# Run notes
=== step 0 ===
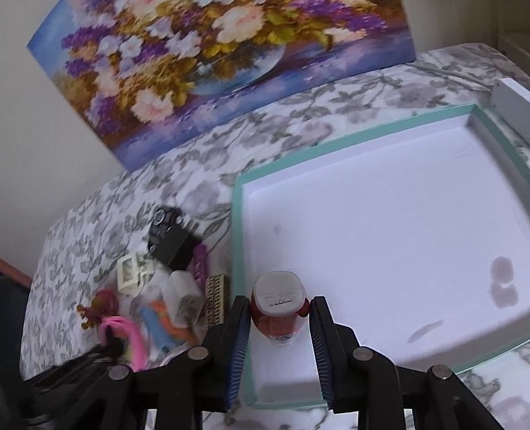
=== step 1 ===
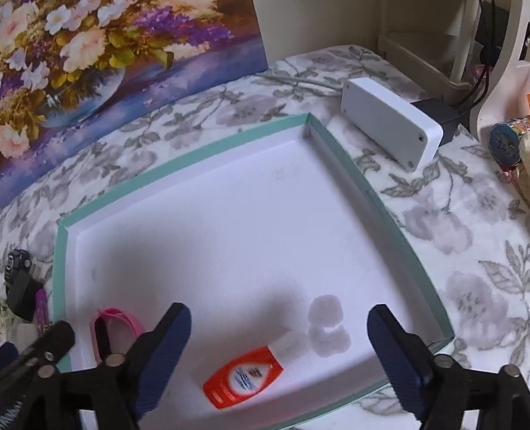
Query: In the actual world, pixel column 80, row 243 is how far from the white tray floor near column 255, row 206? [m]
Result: ~0.205 m
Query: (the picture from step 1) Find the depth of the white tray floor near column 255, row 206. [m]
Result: ~0.231 m
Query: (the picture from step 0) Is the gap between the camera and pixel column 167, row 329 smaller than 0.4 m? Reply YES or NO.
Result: YES
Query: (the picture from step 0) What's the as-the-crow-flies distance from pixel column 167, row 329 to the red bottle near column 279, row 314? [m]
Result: ~0.189 m
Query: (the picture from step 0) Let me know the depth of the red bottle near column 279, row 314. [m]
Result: ~0.102 m
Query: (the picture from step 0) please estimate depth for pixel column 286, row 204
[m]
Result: ~0.283 m
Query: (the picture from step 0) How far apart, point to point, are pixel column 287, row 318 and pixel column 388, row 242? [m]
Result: ~0.148 m
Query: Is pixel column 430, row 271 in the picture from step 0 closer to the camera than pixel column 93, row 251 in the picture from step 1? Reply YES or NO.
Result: YES
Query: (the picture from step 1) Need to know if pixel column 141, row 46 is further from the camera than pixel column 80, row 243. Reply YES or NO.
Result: YES
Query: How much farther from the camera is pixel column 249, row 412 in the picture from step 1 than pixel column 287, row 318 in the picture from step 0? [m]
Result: 0.041 m
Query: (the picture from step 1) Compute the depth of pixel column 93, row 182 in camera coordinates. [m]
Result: ~0.299 m
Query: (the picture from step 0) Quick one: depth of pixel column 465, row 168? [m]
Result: ~0.209 m
